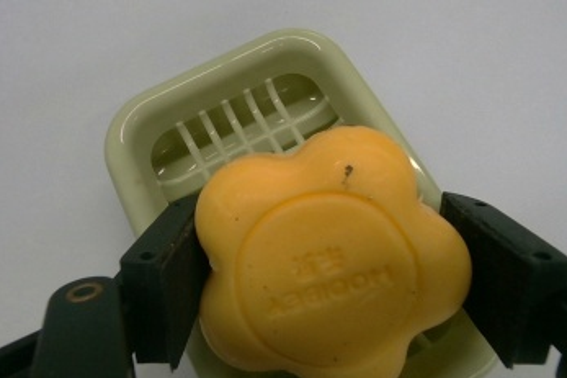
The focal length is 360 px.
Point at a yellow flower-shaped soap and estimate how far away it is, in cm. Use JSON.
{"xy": [339, 257], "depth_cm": 6.9}
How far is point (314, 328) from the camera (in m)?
0.071
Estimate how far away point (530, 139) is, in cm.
14.1
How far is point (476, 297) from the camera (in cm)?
7.8
